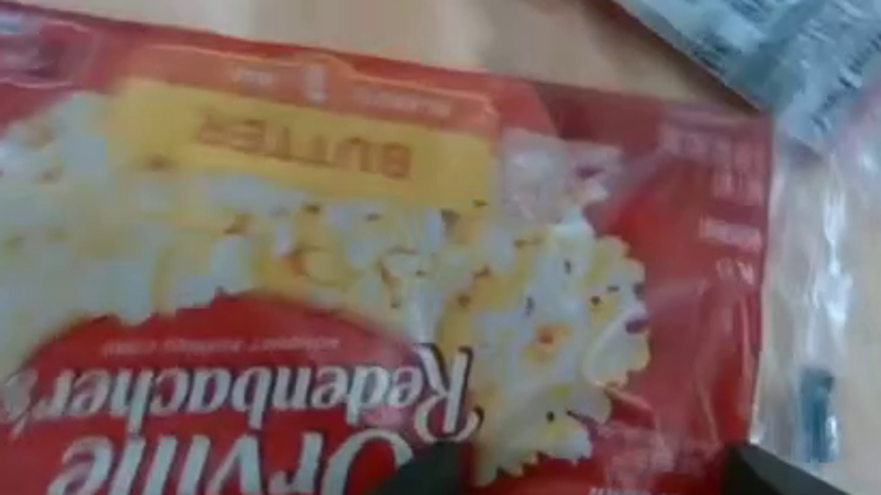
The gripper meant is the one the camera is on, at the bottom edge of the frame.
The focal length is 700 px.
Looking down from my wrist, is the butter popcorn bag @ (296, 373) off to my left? Yes
